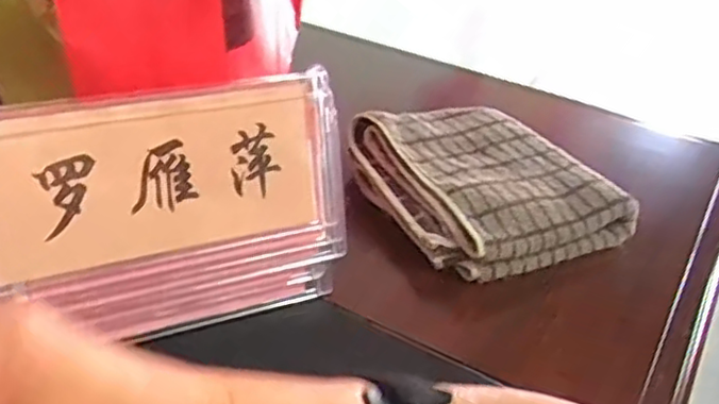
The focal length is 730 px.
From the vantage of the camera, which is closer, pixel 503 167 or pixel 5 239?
pixel 5 239

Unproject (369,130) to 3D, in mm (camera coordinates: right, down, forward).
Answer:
(8, -59, 601)

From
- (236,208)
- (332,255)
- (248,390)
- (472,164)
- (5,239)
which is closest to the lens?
(248,390)

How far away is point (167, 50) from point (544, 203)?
0.29 m

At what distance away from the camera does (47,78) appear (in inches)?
18.93

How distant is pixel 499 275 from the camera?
526 mm

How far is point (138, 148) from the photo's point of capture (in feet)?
1.35

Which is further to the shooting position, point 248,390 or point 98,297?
point 98,297

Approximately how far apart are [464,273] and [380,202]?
101mm

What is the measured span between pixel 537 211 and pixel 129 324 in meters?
0.29

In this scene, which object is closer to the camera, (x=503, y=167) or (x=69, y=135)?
(x=69, y=135)

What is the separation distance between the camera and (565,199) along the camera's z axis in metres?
0.56

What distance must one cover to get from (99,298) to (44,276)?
0.04 metres

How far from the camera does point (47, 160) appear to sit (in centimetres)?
38.9

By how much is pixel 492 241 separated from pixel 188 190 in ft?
0.69

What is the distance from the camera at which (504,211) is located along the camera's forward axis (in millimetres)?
528

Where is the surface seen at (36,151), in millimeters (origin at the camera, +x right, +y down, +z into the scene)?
(-172, -27, 386)

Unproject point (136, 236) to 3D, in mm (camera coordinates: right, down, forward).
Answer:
(-129, 20, 422)

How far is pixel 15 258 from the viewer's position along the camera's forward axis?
39.0 centimetres

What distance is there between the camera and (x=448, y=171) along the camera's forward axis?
0.57 meters

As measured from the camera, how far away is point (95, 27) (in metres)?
0.45

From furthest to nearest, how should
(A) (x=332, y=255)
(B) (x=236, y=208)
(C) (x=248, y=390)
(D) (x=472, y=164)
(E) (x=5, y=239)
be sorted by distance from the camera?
(D) (x=472, y=164), (A) (x=332, y=255), (B) (x=236, y=208), (E) (x=5, y=239), (C) (x=248, y=390)

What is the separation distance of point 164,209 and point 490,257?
22.6 cm
